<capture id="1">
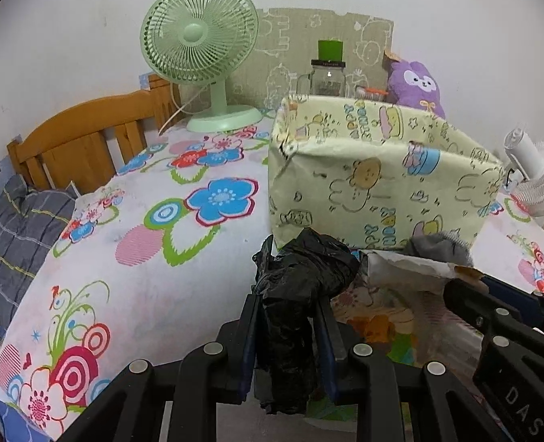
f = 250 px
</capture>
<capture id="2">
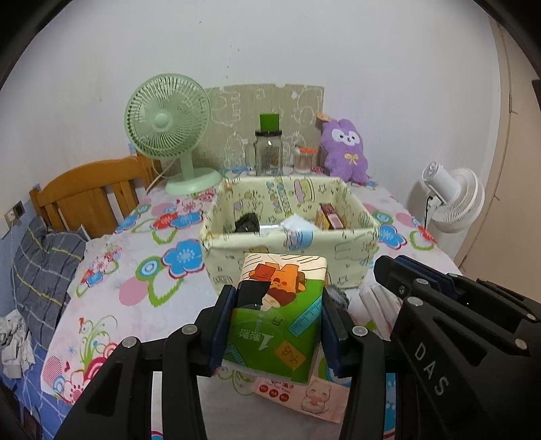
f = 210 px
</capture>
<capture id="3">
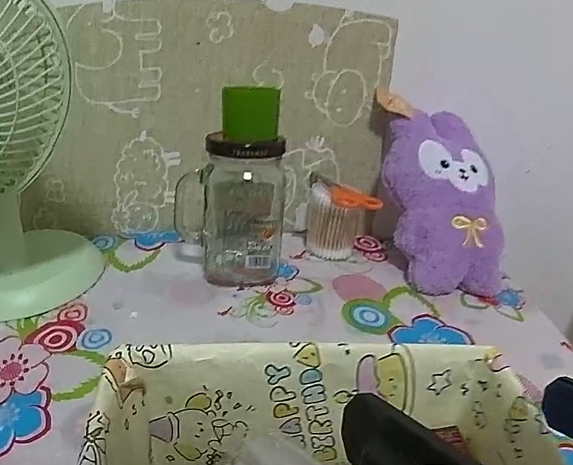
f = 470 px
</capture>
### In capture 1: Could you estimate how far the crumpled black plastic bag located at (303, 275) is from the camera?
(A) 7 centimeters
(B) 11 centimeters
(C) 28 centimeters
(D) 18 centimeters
B

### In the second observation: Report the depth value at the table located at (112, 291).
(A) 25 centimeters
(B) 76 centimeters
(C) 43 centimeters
A

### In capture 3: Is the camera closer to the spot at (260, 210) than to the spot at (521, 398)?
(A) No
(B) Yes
A

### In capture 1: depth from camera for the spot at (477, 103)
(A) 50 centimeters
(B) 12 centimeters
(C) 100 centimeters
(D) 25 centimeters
A

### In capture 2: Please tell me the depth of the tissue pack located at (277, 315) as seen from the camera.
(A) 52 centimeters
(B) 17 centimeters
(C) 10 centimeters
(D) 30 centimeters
C

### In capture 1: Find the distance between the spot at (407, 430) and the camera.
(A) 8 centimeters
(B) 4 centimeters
A

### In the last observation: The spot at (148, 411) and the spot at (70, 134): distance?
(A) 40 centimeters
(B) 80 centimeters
A

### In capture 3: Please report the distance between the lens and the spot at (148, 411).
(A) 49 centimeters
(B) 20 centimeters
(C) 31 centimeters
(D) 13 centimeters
B

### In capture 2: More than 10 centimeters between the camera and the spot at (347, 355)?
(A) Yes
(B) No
B

